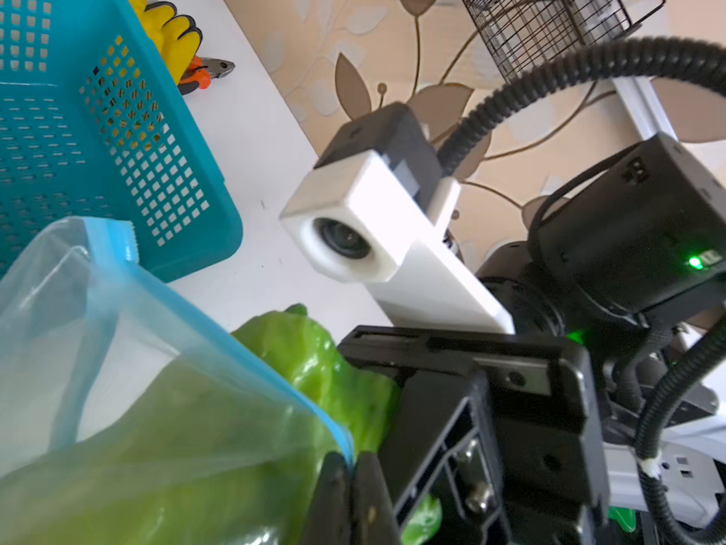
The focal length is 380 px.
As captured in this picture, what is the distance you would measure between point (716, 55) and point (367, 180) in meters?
0.099

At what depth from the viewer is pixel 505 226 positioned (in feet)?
2.031

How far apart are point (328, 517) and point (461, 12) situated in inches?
23.99

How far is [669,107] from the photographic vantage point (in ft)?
1.523

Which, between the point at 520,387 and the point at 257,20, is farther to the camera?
the point at 257,20

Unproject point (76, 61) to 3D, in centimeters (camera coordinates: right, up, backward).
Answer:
(-27.0, 18.7, -33.8)

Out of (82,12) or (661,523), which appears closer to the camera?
(661,523)

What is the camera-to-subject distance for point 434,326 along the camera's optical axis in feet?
0.535

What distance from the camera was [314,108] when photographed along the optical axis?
680 mm

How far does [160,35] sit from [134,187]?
200 mm

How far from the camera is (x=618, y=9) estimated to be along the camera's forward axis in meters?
0.430

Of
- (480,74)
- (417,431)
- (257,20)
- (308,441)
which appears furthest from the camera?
(257,20)

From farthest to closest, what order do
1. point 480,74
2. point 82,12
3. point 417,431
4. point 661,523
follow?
point 480,74 > point 82,12 > point 661,523 > point 417,431

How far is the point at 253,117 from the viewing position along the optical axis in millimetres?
542

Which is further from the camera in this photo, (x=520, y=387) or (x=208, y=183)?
(x=208, y=183)

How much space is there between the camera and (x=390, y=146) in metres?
0.117

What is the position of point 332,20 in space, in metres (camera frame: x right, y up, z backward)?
(-0.052, 0.388, -0.600)

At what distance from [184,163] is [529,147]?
1.545 feet

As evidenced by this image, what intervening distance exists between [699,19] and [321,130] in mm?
529

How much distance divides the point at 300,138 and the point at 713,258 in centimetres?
55.5

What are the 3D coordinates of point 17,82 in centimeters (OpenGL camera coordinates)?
(-31.6, 16.3, -32.4)

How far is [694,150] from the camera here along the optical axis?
1.548 feet

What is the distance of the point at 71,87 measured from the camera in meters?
0.350
